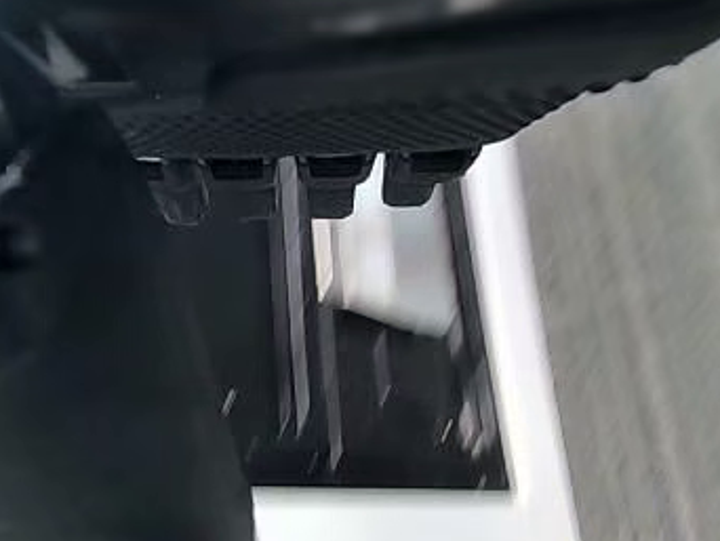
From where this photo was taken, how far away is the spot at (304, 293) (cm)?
Maybe 48.1 cm.
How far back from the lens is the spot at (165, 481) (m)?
Close to 0.058 m.
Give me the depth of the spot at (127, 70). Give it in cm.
Somewhere near 5.1 cm.
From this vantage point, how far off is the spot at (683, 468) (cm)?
Approximately 63.0 cm.
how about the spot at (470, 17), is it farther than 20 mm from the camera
yes
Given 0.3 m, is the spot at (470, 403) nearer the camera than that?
no
